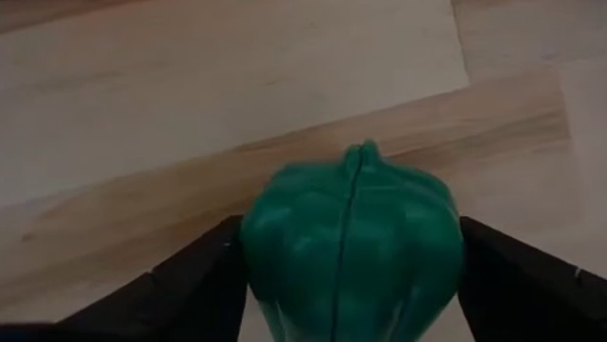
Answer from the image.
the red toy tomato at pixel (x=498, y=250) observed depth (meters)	No red toy tomato visible
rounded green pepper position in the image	(x=350, y=261)
